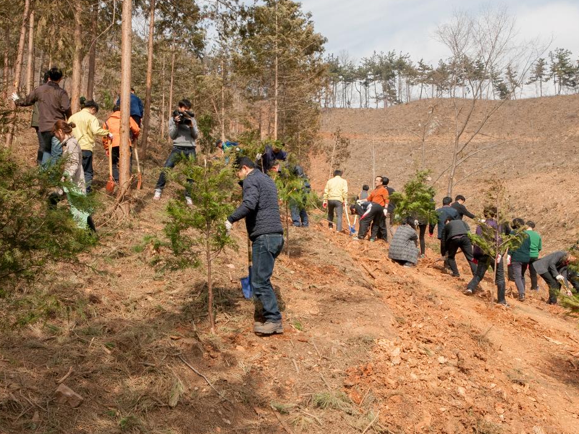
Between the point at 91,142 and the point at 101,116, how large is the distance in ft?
45.6

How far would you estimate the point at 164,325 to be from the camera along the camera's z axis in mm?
5396

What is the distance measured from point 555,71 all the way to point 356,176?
1771 inches

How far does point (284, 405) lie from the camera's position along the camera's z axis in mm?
4570

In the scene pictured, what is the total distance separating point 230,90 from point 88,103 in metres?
16.9

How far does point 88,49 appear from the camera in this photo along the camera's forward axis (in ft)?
33.8

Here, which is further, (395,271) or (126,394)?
(395,271)

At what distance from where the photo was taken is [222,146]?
1012 cm

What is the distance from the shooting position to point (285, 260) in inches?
335

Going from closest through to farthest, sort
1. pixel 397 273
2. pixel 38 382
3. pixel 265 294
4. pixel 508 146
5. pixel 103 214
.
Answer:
1. pixel 38 382
2. pixel 265 294
3. pixel 103 214
4. pixel 397 273
5. pixel 508 146

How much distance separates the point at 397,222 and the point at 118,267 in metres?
7.39

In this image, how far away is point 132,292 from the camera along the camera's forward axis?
6.04m

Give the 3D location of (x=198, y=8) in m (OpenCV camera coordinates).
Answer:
(-2.00, -4.57, 10.51)

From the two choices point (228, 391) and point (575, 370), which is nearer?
point (228, 391)

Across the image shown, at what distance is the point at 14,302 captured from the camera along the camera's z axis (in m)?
3.07

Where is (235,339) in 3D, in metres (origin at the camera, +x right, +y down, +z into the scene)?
(-0.62, 1.39, 5.46)

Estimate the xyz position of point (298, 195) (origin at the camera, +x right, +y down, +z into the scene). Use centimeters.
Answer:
(15, -39, 866)

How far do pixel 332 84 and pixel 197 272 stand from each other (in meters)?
63.8

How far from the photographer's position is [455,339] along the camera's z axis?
253 inches

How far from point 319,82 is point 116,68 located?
1104 cm

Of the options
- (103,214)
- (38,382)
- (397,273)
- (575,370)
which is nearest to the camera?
(38,382)

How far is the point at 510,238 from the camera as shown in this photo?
29.2 ft

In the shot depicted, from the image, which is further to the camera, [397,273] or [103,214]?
[397,273]
